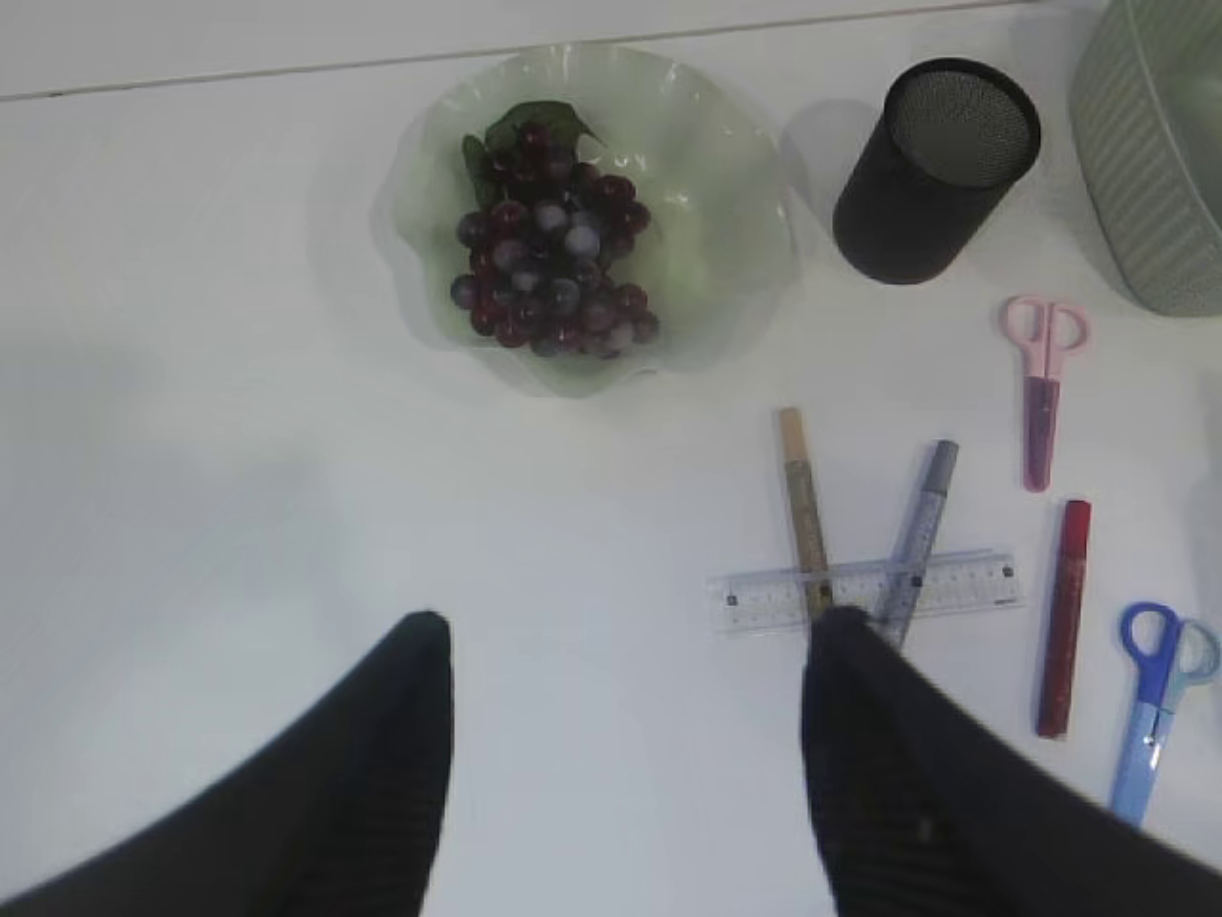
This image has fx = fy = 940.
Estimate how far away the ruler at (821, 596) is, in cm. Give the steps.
True size ~ 16.8 cm
Opposite edges: (711, 607), (1019, 577)
Size in pixels = sqrt((1019 - 711)**2 + (607 - 577)**2) = 309 px
Distance = focal length * true size / size in pixels = 940 * 16.8 / 309 = 51.1 cm
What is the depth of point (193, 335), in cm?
53.5
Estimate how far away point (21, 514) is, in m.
0.50
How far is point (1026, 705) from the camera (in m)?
0.49
